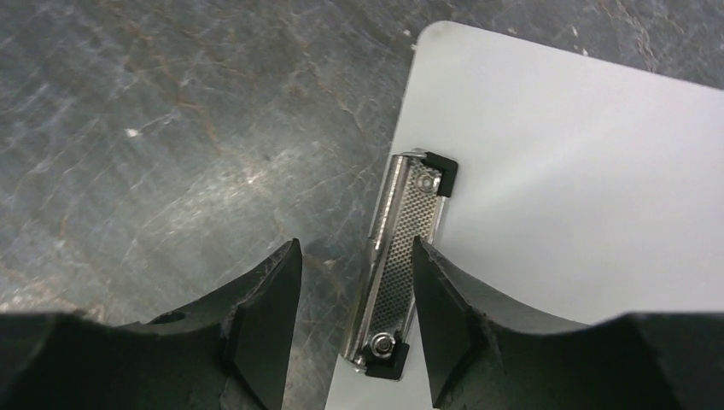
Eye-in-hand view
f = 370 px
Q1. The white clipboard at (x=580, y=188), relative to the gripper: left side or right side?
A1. The white clipboard at (x=580, y=188) lies to the gripper's right.

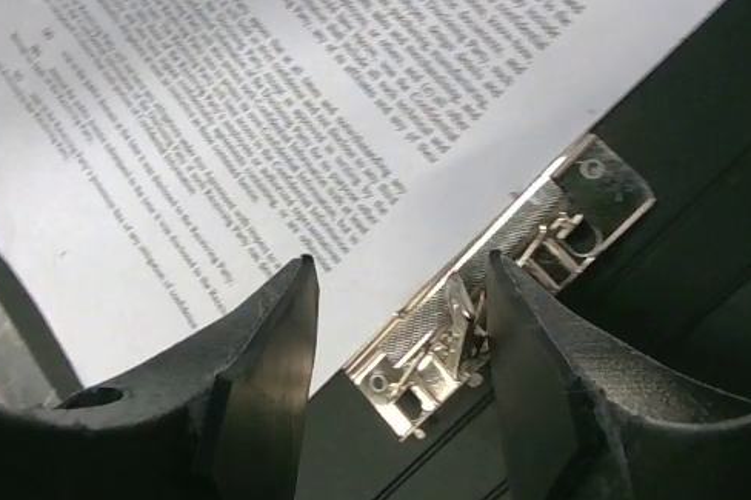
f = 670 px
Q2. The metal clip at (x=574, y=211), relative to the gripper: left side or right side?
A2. The metal clip at (x=574, y=211) lies to the gripper's right.

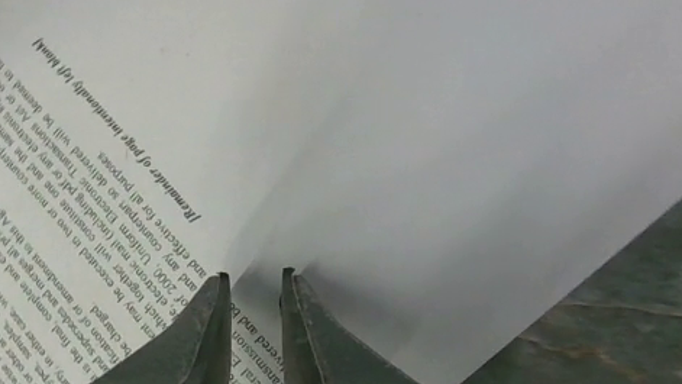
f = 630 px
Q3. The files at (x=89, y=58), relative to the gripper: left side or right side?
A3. The files at (x=89, y=58) lies to the gripper's left.

